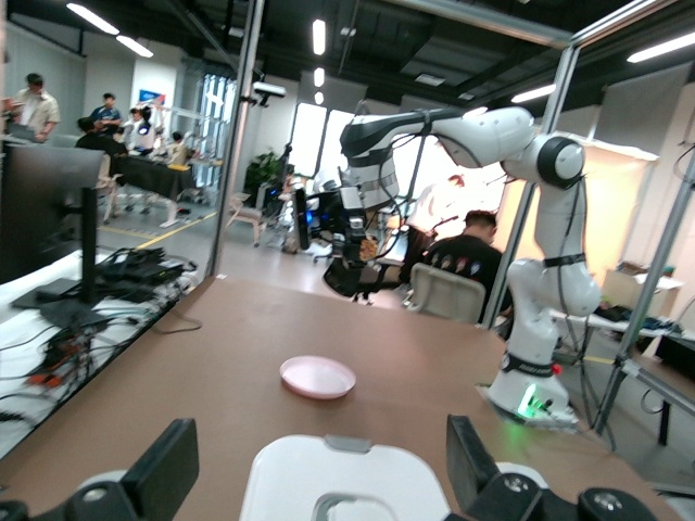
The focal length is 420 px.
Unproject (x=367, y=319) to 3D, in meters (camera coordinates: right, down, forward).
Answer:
(0.063, 0.207, 1.606)

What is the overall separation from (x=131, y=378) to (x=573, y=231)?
1.03 metres

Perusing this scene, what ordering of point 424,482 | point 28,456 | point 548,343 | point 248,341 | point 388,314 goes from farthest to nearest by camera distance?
point 388,314 → point 248,341 → point 548,343 → point 28,456 → point 424,482

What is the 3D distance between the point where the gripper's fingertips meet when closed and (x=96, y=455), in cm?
67.3

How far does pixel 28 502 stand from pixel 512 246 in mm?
1732

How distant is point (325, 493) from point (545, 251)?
30.82 inches

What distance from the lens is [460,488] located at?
0.13 m

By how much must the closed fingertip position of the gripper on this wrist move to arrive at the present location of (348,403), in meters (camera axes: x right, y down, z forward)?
(0.004, 0.256, 0.807)

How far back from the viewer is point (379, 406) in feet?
3.25

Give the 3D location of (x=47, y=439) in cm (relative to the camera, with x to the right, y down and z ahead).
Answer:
(-48.7, 27.9, 66.9)

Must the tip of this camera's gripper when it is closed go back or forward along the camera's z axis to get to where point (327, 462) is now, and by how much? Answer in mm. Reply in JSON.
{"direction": "forward", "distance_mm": 362}

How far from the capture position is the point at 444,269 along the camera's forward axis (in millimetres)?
2245

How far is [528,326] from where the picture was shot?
108.1 cm

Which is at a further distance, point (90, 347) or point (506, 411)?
point (506, 411)

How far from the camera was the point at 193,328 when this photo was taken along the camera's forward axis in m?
1.18

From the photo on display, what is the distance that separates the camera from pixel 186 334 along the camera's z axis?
3.700 ft

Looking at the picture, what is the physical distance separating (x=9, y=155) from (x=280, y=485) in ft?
2.86

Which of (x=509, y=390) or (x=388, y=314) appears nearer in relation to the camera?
(x=509, y=390)

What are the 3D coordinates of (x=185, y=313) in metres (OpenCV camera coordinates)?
(-0.503, 0.145, 1.275)

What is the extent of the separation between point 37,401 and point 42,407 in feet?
0.08

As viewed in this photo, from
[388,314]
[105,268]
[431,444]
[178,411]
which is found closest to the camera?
[178,411]

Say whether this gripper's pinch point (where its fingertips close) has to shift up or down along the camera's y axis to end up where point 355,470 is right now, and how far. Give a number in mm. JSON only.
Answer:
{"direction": "down", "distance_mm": 194}

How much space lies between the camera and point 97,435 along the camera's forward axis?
69.7 centimetres

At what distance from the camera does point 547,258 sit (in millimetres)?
1007

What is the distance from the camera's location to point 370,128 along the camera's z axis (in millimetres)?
815

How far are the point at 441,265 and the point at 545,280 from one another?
48.97 inches

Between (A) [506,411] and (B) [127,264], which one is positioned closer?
(A) [506,411]
